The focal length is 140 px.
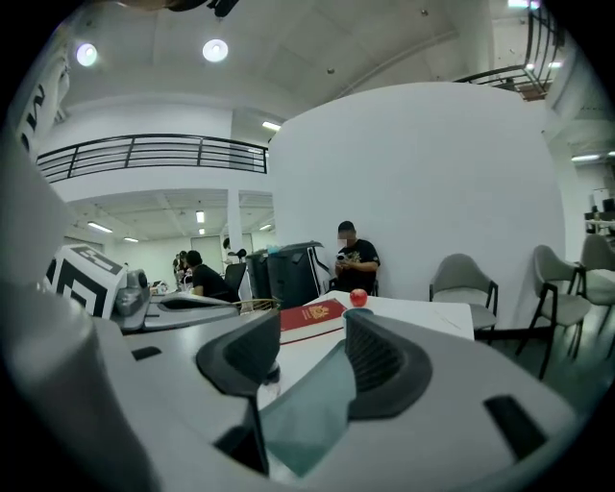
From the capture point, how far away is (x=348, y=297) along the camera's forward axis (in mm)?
720

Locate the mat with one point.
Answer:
(308, 408)

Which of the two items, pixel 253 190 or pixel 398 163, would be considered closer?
pixel 398 163

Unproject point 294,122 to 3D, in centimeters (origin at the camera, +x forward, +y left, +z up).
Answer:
(227.3, 31.4, 228.3)

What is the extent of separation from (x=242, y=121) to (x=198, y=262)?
5.141 metres

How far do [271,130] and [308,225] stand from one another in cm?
514.6

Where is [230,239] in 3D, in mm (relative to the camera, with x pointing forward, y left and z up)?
(2597, 1567, 66)

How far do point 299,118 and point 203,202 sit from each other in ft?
10.200

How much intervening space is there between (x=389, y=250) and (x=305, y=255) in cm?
87.2

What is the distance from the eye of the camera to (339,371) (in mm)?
268

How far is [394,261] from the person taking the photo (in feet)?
4.240

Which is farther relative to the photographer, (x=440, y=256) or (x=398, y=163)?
(x=398, y=163)

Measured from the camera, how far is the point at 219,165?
2645 millimetres

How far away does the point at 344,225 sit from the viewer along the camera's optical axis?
1467 mm

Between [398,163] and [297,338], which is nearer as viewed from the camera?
[297,338]

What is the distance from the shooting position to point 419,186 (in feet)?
3.425

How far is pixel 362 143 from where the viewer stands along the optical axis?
138.2cm

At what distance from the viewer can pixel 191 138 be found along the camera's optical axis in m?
2.215
